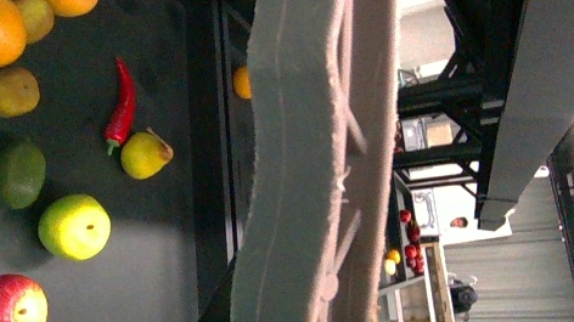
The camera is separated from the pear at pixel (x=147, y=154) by 73.5 centimetres.
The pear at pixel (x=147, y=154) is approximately 7.2 centimetres in width.
